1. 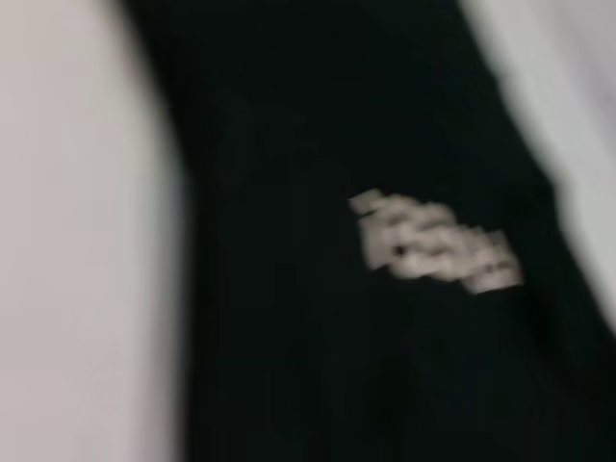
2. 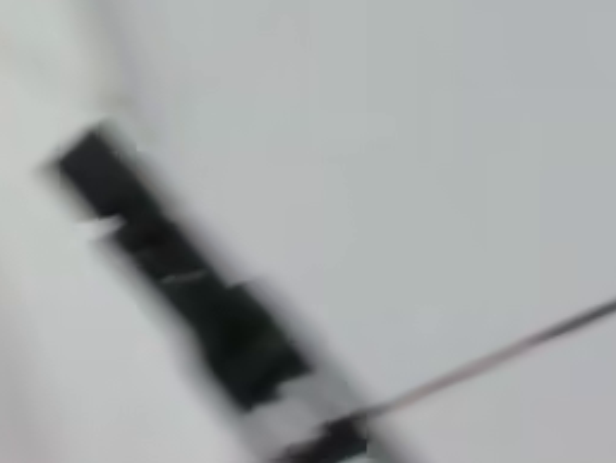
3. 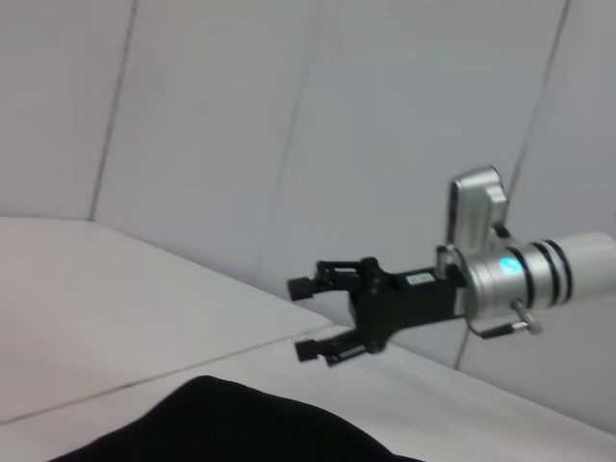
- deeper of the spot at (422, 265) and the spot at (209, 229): the spot at (209, 229)
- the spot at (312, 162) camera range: 36.4 inches
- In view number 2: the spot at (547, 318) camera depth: 25.2 inches
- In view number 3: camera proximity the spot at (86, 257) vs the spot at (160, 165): the spot at (86, 257)
